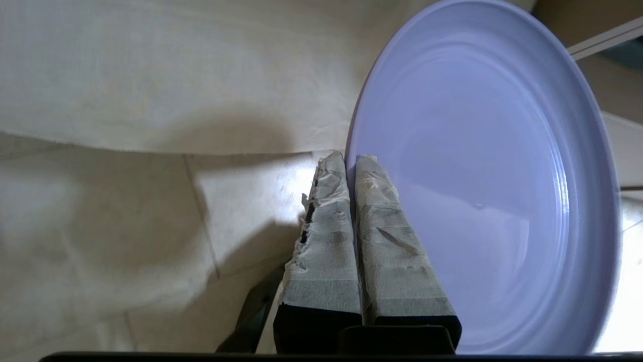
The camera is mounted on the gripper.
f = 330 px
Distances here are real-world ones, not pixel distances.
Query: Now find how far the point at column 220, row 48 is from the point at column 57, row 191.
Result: About 46.8 centimetres.
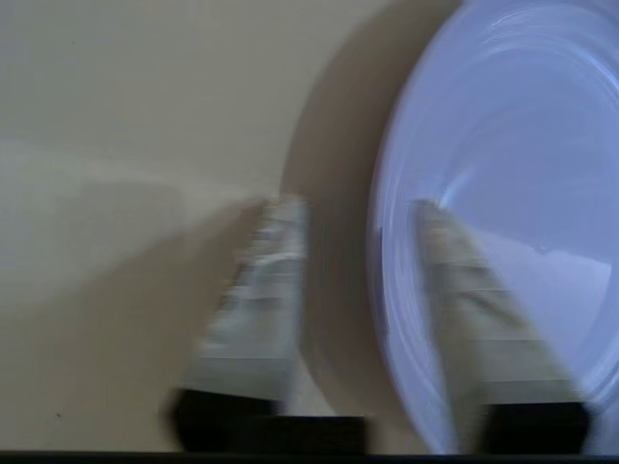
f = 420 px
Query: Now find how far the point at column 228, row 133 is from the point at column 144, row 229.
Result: About 3.6 centimetres.
